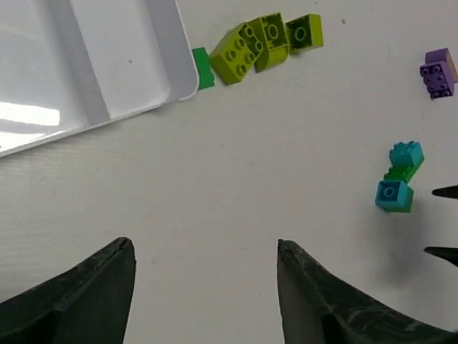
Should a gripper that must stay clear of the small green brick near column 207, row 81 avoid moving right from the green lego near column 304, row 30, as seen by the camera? no
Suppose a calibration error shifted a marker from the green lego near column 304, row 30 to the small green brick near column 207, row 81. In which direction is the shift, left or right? left
